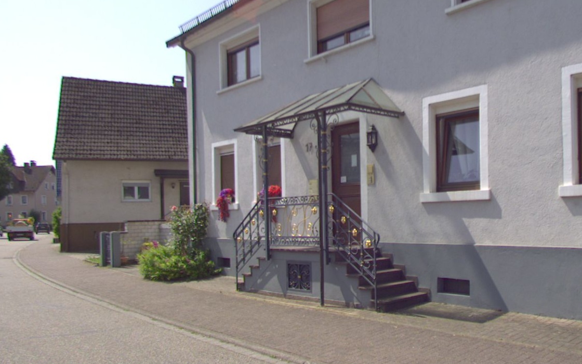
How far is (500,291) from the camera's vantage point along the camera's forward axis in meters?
6.89

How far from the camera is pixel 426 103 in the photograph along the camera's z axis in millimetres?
8103

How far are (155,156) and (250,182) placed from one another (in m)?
17.1

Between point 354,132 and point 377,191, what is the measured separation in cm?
129

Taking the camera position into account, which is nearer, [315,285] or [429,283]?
[429,283]

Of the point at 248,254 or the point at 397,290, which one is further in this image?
the point at 248,254

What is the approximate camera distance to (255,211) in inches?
383

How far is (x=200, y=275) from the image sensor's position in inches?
500

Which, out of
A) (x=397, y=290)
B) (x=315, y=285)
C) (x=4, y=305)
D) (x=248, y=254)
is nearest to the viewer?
(x=397, y=290)

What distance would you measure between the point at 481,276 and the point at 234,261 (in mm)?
6664

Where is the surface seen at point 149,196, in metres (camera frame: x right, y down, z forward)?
(-9.00, 0.96, 35.31)

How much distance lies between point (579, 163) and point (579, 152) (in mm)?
131

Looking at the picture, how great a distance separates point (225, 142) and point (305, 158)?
3.11m

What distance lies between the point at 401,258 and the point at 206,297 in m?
3.90

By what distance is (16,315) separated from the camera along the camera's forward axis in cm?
920

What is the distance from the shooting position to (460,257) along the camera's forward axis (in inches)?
292

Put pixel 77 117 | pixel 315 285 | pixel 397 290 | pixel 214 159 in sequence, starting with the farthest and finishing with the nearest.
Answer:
pixel 77 117, pixel 214 159, pixel 315 285, pixel 397 290

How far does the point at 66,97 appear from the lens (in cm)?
2997

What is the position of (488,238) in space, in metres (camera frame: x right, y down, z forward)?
(2.83, 0.78, 7.13)

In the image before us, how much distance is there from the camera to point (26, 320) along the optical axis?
870cm

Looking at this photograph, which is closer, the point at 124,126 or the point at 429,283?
the point at 429,283

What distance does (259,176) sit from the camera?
11856mm

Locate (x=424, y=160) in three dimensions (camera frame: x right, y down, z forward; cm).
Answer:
(213, -35, 810)
